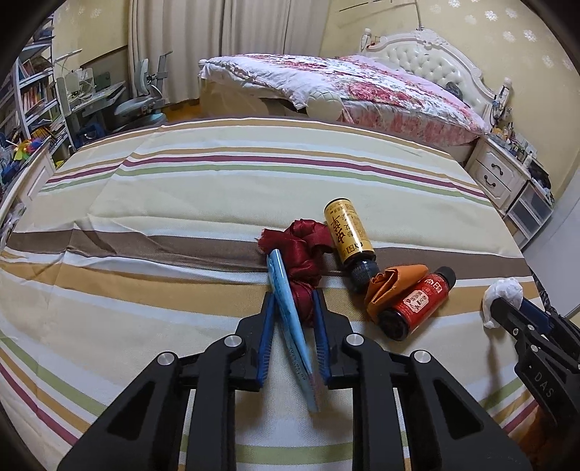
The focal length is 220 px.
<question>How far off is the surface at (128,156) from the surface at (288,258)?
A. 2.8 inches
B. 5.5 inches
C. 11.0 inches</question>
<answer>C. 11.0 inches</answer>
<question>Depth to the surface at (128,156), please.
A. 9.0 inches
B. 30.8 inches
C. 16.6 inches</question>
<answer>A. 9.0 inches</answer>
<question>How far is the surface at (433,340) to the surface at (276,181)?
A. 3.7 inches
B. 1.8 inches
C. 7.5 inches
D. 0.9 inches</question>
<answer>C. 7.5 inches</answer>
